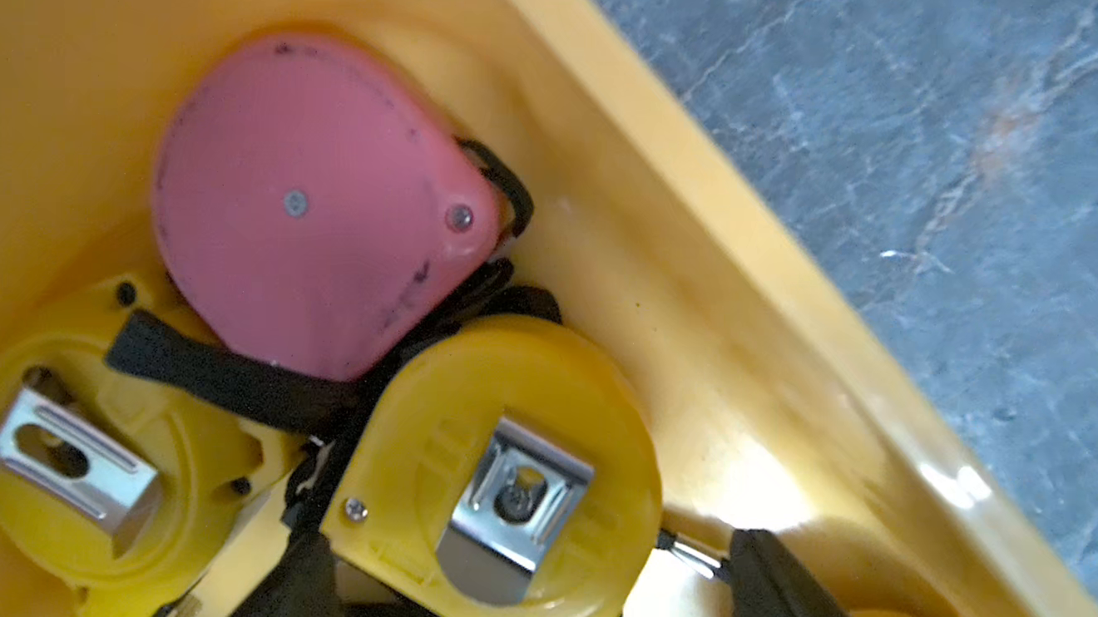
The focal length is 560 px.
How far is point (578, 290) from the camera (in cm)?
12.0
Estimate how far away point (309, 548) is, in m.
0.088
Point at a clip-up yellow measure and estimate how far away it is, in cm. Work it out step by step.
Pixel: (497, 498)
Opposite edges: (374, 410), (651, 549)
Size in the image = √((651 - 374)² + (549 - 410)²) = 310 px
Real size ≈ 5.3 cm
Distance = focal length × real size / size in the image = 560 × 5.3 / 310 = 9.6 cm
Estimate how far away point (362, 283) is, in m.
0.100
